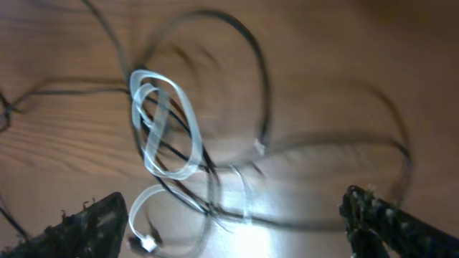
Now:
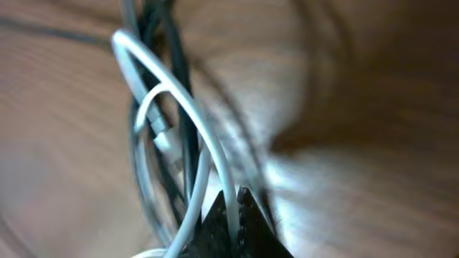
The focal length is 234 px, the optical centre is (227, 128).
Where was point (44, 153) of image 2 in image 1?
[76, 171]
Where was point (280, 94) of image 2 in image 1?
[193, 95]
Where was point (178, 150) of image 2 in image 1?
[158, 132]
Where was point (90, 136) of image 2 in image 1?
[109, 146]
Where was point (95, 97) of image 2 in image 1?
[112, 122]
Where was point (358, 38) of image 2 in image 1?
[210, 71]
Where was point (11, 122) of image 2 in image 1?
[52, 158]
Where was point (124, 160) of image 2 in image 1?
[130, 152]
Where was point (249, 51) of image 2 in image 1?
[178, 83]
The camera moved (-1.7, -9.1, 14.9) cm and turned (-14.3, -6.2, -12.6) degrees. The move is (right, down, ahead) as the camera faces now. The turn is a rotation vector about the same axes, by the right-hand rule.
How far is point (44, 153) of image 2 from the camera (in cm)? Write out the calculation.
Match in image 1: (76, 171)
Lens distortion: small
Corrected for the turn = (76, 171) rotated by (14.3, 6.2, 12.6) degrees = (110, 82)
Shift in y = 82 - 153 = -71 px
Pixels from centre = 82 - 128 = -46 px
Depth = (focal length × move down - pixels from centre × move ahead) / shift = (234 × (-9.1) - (-46) × 14.9) / (-71) = (-2129.4 - (-685.4)) / (-71) = -1444 / (-71) = 20.3 cm
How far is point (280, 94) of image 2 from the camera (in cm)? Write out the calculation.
Match in image 1: (193, 95)
Lens distortion: small
Corrected for the turn = (193, 95) rotated by (14.3, 6.2, 12.6) degrees = (232, 28)
Shift in y = 28 - 94 = -66 px
Pixels from centre = 28 - 128 = -100 px
Depth = (focal length × move down - pixels from centre × move ahead) / shift = (234 × (-9.1) - (-100) × 14.9) / (-66) = (-2129.4 - (-1490)) / (-66) = -639.4 / (-66) = 9.7 cm
